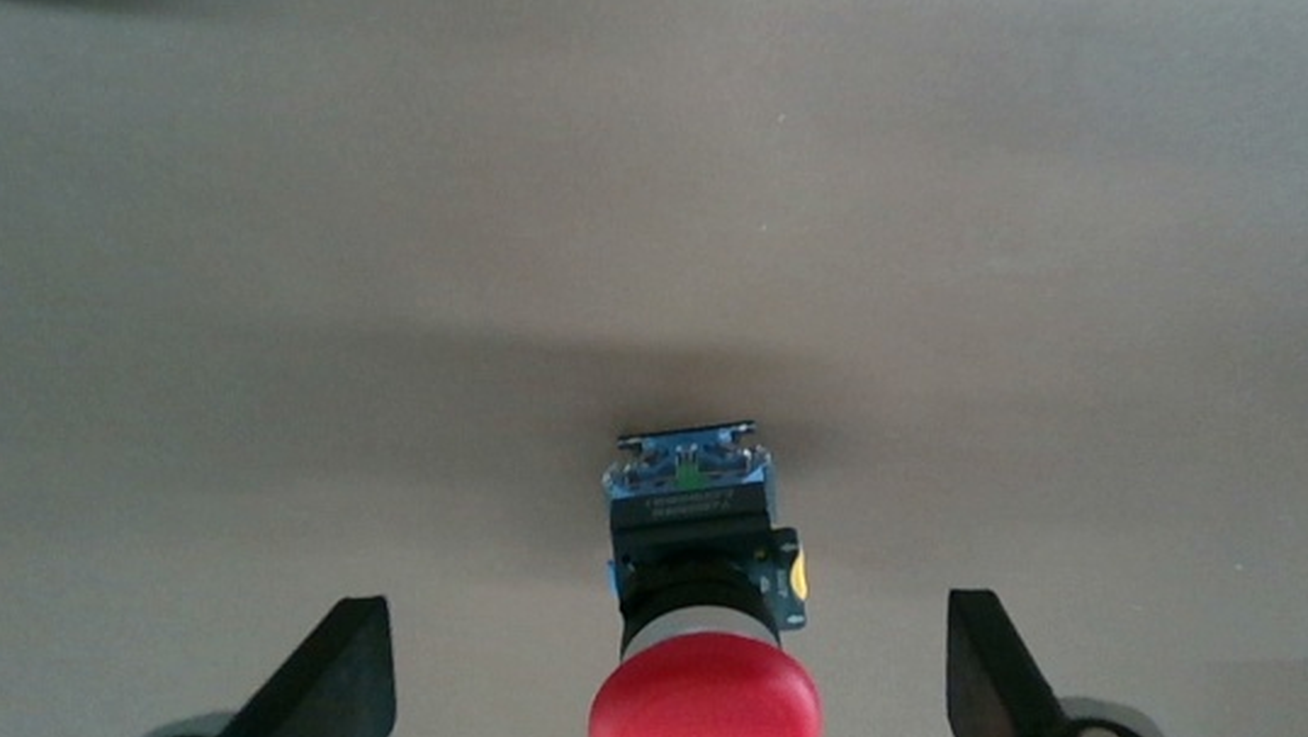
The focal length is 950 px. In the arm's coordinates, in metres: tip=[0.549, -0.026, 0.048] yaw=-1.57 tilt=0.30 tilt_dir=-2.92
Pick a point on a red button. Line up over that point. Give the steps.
Red button: at (708, 723)
Spot straight below the gripper: (675, 615)
Error right in the image: about 0.005 m
Error up in the image: about -0.009 m
Image right, in the arm's axes = (cos(yaw), sin(yaw)) = (cos(-1.57), sin(-1.57)) = (0.001, -1.000)
Image up, in the arm's axes = (-sin(yaw), cos(yaw)) = (1.000, 0.001)
Move = error right * image right + error up * image up = 0.005 * (0.001, -1.000) + (-0.009) * (1.000, 0.001) = (-0.009, -0.005) m
New position = tip + move = (0.549, -0.026) + (-0.009, -0.005) = (0.540, -0.031) m
Length of the move = sqrt((-0.009)^2 + (-0.005)^2) = 0.010 m
Already lined up (within 0.02 m)? 0.010 < 0.02, so yes
